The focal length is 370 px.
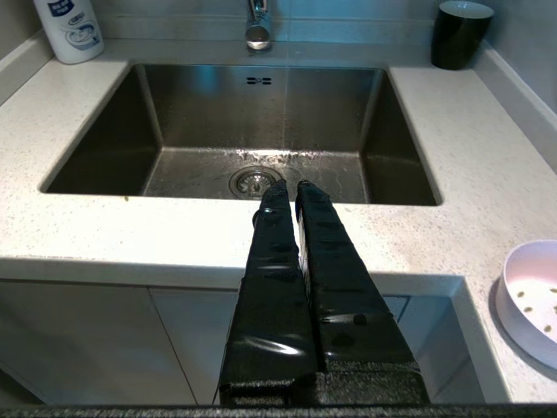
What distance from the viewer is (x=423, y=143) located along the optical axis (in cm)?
53.0

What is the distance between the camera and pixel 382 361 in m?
0.070

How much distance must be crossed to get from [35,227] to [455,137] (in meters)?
0.552

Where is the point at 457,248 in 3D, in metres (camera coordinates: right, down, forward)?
(0.187, 0.042, 0.396)

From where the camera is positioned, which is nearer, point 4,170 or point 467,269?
point 467,269

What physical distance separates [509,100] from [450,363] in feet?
1.356

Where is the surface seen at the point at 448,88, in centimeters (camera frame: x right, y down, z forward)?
(28.8, -20.4, 64.0)

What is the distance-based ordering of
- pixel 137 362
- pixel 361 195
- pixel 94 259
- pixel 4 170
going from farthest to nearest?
1. pixel 361 195
2. pixel 137 362
3. pixel 4 170
4. pixel 94 259

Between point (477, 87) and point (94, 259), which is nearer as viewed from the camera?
point (94, 259)

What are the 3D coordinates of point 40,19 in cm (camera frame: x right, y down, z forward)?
(-41.4, -32.9, 63.4)

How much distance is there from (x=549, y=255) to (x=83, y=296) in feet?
1.610

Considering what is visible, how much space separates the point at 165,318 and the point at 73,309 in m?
0.113

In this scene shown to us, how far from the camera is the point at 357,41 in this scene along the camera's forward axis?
77.5 cm

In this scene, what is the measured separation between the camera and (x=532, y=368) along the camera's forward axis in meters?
0.311

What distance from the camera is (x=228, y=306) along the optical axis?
43.8 centimetres

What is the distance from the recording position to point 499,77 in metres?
0.616

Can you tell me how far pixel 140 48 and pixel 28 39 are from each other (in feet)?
0.632

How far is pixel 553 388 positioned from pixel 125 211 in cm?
43.5

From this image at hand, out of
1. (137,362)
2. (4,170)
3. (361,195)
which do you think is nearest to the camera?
(4,170)

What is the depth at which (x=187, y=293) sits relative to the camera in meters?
0.417

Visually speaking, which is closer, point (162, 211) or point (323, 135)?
point (162, 211)

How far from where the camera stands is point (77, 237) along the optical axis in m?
0.391

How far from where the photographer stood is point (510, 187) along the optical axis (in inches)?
18.35
